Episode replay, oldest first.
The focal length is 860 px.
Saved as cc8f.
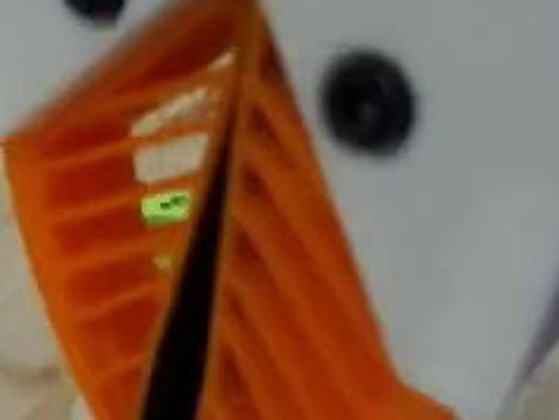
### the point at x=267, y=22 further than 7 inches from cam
nope

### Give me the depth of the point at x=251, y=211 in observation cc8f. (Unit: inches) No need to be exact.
That's 5 inches.

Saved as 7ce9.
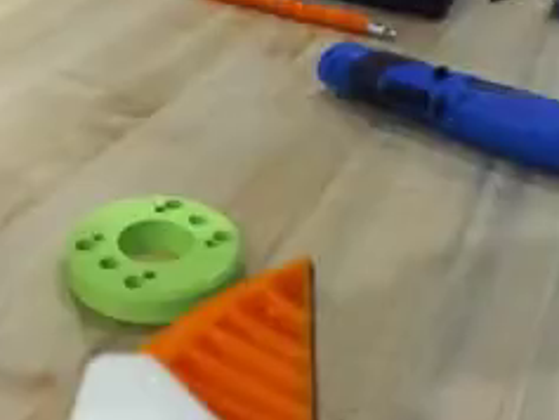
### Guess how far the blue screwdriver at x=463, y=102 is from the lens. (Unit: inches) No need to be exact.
The camera is 22 inches from the blue screwdriver at x=463, y=102.

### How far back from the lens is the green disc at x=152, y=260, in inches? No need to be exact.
The depth is 18 inches.

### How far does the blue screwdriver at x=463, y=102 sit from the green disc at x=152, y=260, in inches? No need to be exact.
Close to 10 inches.

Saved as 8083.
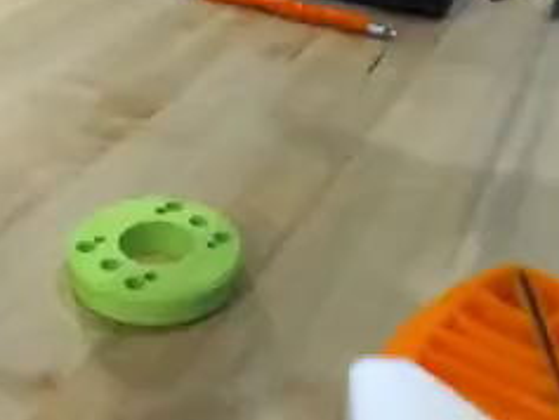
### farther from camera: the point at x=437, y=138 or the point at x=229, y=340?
the point at x=437, y=138

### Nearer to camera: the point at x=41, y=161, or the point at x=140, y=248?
The point at x=140, y=248, by the look of it.

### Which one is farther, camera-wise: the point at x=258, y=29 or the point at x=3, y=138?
The point at x=258, y=29.

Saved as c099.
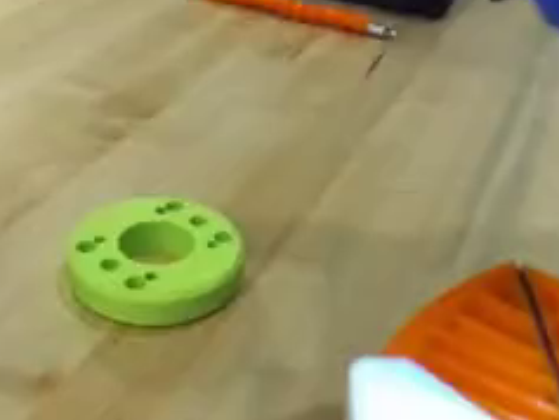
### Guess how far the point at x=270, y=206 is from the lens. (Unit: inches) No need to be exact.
The camera is 20 inches from the point at x=270, y=206.

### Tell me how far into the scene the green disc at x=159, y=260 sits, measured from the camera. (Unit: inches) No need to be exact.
About 18 inches from the camera.

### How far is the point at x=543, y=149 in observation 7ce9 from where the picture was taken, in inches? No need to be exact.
It's roughly 21 inches from the lens.

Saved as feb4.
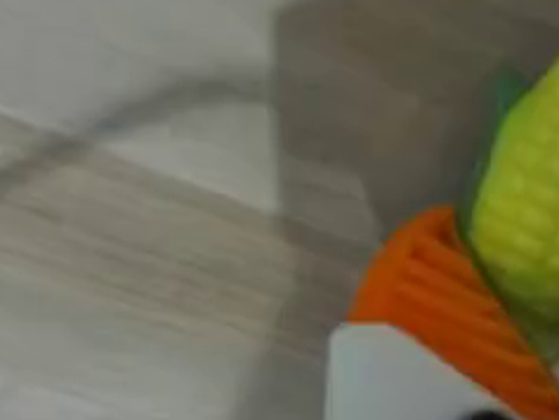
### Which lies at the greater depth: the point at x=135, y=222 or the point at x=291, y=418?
The farther one is the point at x=291, y=418.

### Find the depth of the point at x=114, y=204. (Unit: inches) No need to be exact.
That's 8 inches.

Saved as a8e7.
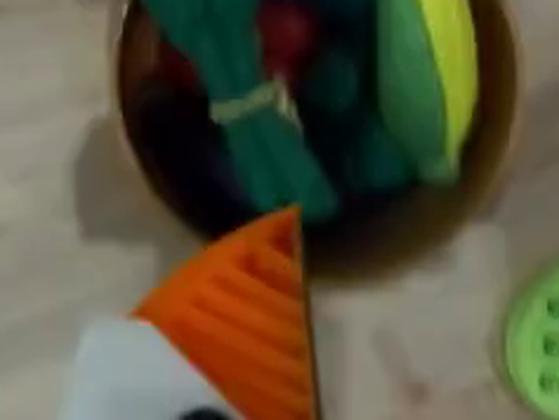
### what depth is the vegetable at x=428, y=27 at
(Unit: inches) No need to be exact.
11 inches, roughly.

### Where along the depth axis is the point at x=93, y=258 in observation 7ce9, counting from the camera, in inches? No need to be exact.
Roughly 17 inches.

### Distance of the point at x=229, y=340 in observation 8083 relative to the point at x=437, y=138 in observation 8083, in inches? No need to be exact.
10 inches

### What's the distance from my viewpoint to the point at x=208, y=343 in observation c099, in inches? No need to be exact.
Looks like 16 inches.

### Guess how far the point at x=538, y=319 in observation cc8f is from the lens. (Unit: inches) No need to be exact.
That's 4 inches.

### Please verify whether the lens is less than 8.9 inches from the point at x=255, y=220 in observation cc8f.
yep

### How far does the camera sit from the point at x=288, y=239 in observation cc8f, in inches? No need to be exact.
Around 5 inches.

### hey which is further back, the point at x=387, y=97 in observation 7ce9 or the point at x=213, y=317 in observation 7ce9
Farther: the point at x=387, y=97 in observation 7ce9

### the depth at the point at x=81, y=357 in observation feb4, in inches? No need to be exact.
Approximately 9 inches.

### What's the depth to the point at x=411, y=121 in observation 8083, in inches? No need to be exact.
Roughly 24 inches from the viewpoint.

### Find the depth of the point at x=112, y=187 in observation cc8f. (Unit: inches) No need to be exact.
Close to 6 inches.

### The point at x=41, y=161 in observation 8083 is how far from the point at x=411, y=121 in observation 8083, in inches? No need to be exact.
I get 10 inches.

